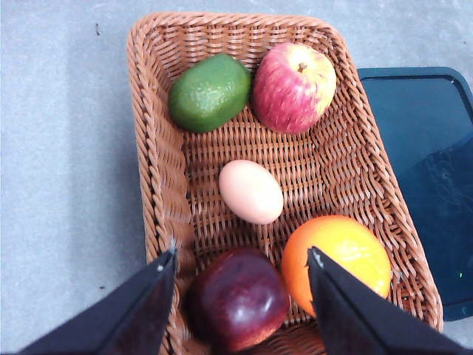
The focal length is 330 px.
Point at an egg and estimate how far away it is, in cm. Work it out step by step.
Location: (250, 191)
Edges: (225, 165), (277, 218)
Size in the image = sqrt((277 - 225)**2 + (218 - 165)**2) = 74 px
Actual size ~ 6.0 cm
Distance from the camera = focal length * actual size / size in the image = 330 * 6.0 / 74 = 26.8 cm
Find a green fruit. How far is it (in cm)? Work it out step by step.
Location: (209, 94)
Edges: (172, 119), (245, 69)
Size in the image = sqrt((245 - 172)**2 + (119 - 69)**2) = 88 px
Actual size ~ 7.6 cm
Distance from the camera = focal length * actual size / size in the image = 330 * 7.6 / 88 = 28.5 cm
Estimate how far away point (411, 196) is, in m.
0.344
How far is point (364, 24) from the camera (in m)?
0.431
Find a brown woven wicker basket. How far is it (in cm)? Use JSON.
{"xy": [332, 169], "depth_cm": 31.4}
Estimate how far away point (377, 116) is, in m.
0.375
